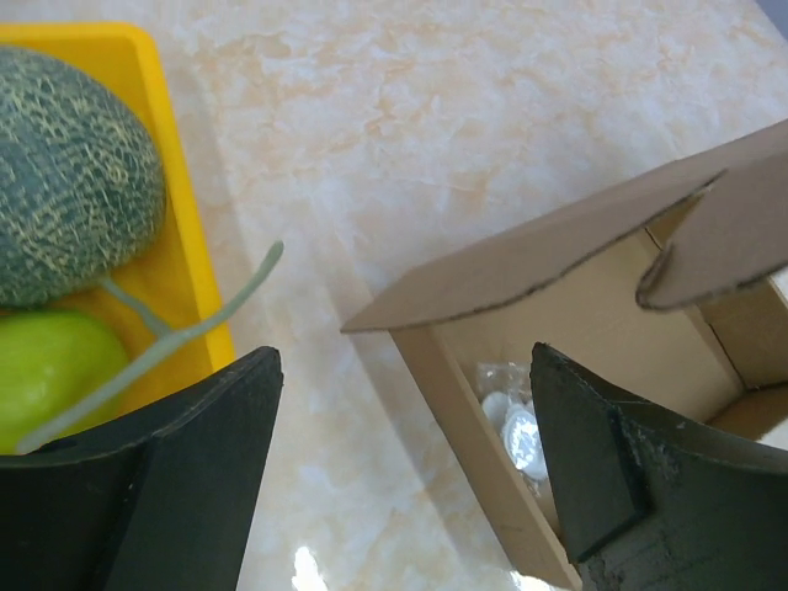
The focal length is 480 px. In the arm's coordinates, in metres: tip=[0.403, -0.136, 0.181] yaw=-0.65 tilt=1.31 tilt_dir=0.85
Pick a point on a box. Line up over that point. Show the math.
Box: at (570, 292)
Where the gripper would land: (338, 435)
Gap right in the picture ≈ 0.173 m
Gap up in the picture ≈ 0.116 m
Picture right, in the arm's axes = (cos(yaw), sin(yaw)) = (cos(-0.65), sin(-0.65)) = (0.796, -0.605)
Picture up, in the arm's axes = (-sin(yaw), cos(yaw)) = (0.605, 0.796)
Move = gap right × picture right + gap up × picture up = 0.173 × (0.796, -0.605) + 0.116 × (0.605, 0.796) = (0.208, -0.012) m
Target = tip + move = (0.403, -0.136) + (0.208, -0.012) = (0.611, -0.148) m
Distance to move = √(0.208² + (-0.012)²) = 0.208 m
Already lined up (within 0.02 m)? 0.208 ≥ 0.02, so no
